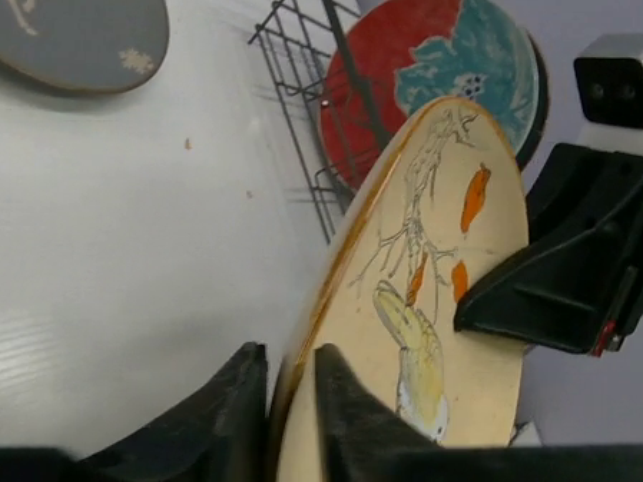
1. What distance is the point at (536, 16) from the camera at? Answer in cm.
Approx. 77.9 cm.
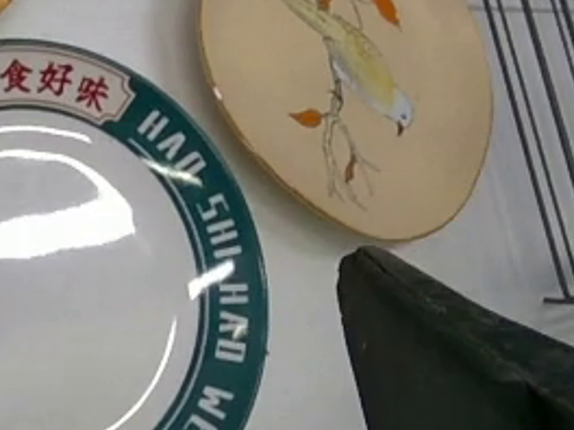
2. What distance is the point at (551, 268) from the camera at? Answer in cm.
Approx. 55.2 cm.
